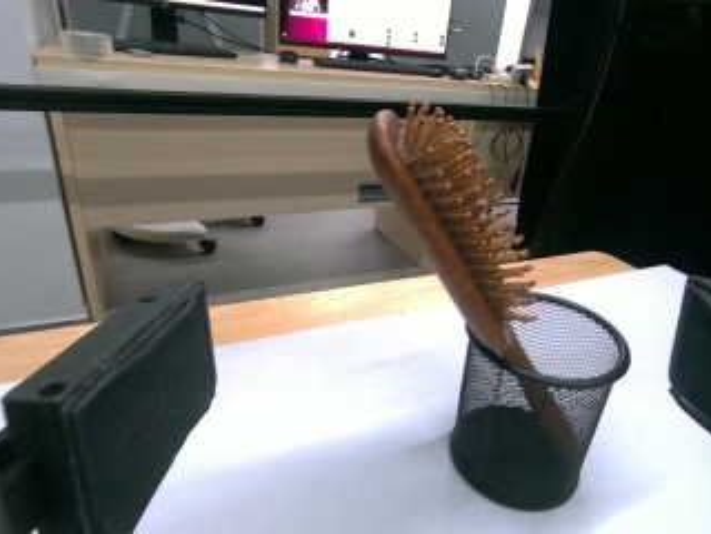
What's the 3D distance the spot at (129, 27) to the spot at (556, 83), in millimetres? I'd say 1510 millimetres.
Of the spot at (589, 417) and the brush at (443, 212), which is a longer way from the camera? The spot at (589, 417) is the farther one.
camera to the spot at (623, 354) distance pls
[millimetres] I'd estimate 246 millimetres.
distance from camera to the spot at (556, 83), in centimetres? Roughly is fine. I'd estimate 132 centimetres.
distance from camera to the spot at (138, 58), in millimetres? Maybe 1230 millimetres.
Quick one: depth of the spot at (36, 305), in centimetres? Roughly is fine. Roughly 133 centimetres.
